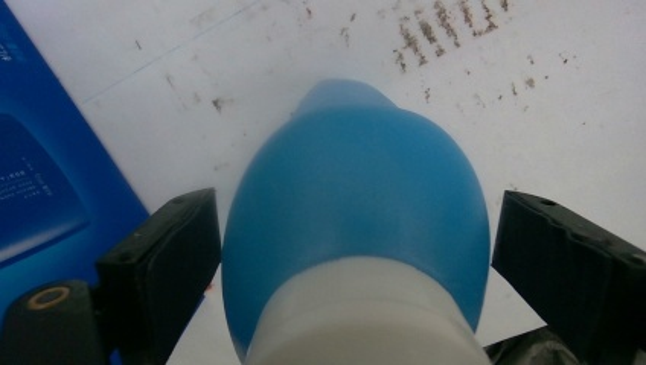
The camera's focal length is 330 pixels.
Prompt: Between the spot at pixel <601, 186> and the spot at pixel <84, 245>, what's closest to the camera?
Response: The spot at pixel <84, 245>.

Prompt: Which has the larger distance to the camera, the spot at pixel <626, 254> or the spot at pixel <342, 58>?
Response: The spot at pixel <342, 58>.

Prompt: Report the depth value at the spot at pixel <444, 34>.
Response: About 19.5 cm.

